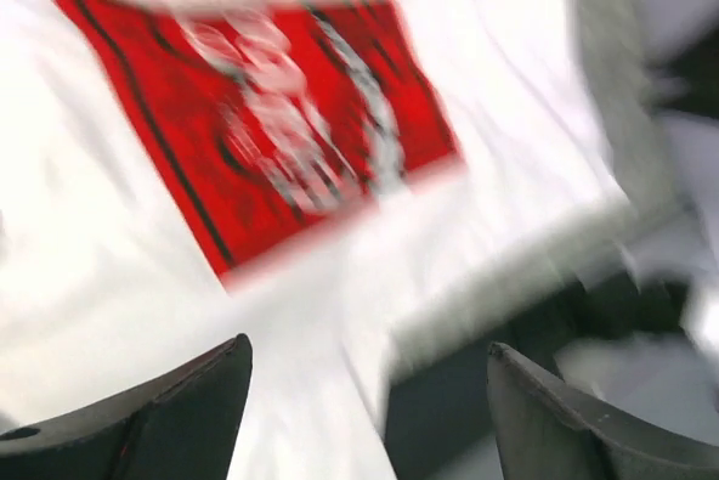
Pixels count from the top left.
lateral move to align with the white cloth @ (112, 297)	Left by 183 millimeters
